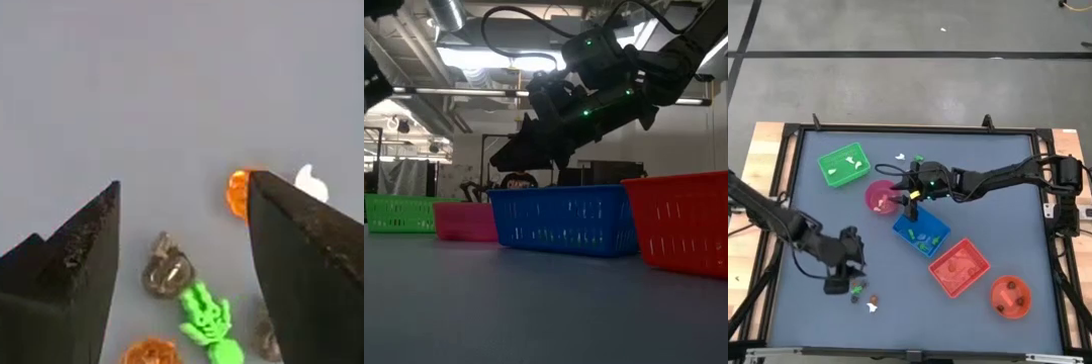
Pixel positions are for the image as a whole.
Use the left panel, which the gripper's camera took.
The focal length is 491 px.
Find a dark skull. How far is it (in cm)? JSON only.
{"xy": [166, 269], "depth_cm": 18.6}
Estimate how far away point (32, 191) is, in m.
0.201
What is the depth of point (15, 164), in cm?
20.3
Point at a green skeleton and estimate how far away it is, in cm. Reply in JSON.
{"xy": [210, 325], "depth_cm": 18.9}
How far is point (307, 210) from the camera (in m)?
0.083
